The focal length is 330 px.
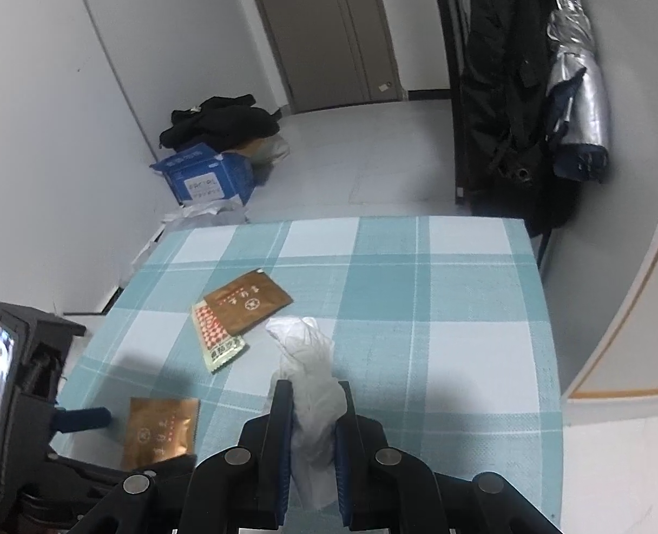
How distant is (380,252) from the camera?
0.993 ft

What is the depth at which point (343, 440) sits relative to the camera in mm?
83

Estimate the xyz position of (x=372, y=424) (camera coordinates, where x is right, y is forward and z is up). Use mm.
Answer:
(13, 91, -47)

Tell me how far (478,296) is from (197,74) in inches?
71.05

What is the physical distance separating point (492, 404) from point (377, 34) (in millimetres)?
2423

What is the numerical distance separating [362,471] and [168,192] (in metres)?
1.473

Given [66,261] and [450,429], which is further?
[66,261]

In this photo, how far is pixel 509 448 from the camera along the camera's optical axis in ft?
0.500

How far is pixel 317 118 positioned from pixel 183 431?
2.283 metres

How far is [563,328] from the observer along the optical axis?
0.443 metres

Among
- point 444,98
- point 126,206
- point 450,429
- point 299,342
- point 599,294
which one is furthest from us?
point 444,98

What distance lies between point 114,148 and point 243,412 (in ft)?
4.020

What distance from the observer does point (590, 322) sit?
13.72 inches

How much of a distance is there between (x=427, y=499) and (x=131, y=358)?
0.308 m

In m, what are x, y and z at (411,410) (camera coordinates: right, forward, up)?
(0.052, 0.190, -0.088)

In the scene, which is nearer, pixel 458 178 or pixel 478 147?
pixel 478 147

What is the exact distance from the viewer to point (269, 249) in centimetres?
34.5

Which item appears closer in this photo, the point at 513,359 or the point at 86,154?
the point at 513,359

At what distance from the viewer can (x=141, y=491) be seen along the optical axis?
55 mm

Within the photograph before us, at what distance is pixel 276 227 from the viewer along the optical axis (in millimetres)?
372

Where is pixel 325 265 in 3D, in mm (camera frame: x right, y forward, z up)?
(-3, 308, 1)

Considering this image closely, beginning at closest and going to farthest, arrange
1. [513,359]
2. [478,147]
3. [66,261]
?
[513,359] → [478,147] → [66,261]

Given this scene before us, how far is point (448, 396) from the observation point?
0.621 ft
